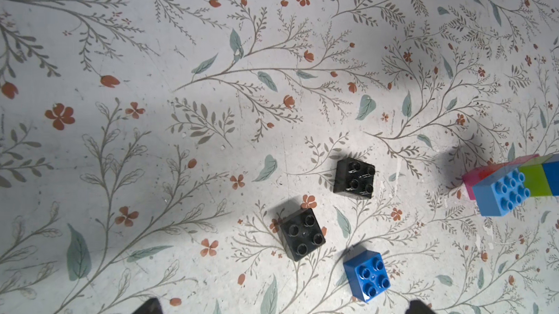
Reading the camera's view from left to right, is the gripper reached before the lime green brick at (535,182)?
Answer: yes
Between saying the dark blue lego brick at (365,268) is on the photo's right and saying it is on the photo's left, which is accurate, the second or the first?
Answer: the first
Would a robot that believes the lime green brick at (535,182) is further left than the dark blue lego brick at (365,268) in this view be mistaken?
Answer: yes
